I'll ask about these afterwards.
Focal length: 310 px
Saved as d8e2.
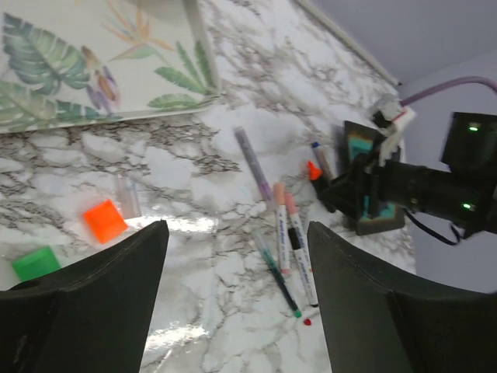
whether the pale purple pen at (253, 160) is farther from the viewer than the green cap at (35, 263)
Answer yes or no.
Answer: yes
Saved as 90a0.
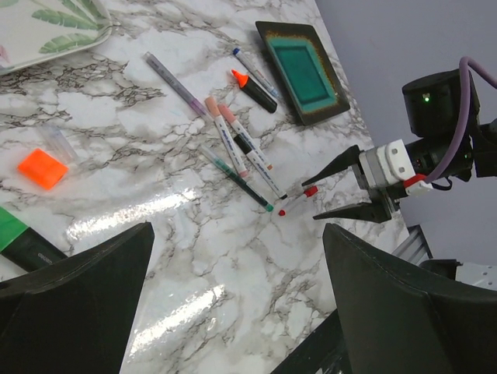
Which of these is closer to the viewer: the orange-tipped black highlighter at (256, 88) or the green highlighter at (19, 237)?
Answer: the green highlighter
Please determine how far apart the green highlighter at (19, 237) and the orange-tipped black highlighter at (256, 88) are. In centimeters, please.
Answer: 38.1 cm
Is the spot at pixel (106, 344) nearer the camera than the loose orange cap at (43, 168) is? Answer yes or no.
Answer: yes
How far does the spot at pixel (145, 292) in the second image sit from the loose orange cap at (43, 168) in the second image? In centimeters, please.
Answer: 15.1 cm
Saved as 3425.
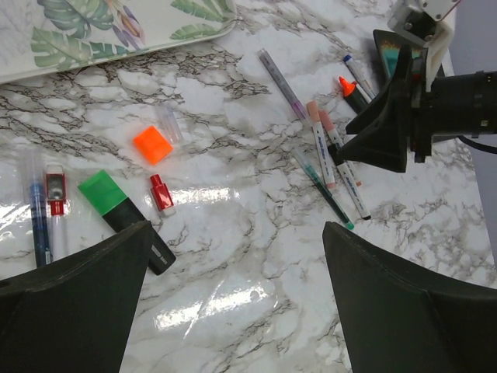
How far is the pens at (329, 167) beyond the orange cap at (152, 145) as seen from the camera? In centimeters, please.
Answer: 12.8 cm
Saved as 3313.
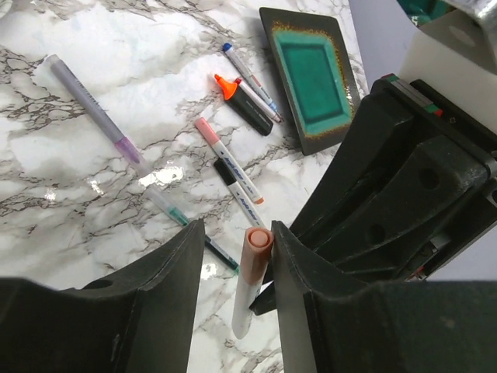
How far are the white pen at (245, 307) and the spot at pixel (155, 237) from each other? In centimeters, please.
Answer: 13.9 cm
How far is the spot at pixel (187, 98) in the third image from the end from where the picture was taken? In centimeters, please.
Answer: 40.8 cm
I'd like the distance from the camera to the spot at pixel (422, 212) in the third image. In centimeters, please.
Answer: 53.7 cm
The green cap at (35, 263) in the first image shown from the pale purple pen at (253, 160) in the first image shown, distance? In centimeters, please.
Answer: 25.6 cm
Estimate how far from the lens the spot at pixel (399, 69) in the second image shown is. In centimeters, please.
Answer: 74.3 cm
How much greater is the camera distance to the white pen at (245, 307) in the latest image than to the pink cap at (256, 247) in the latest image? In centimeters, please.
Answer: 5.4 cm
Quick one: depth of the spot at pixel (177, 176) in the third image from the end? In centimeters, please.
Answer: 36.9 cm
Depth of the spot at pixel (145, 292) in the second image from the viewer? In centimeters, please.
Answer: 30.7 cm
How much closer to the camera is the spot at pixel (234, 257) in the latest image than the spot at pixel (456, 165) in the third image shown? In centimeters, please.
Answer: 29.5 cm
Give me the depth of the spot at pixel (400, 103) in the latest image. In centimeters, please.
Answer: 12.3 cm
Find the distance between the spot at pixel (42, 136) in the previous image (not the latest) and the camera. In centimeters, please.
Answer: 25.3 cm
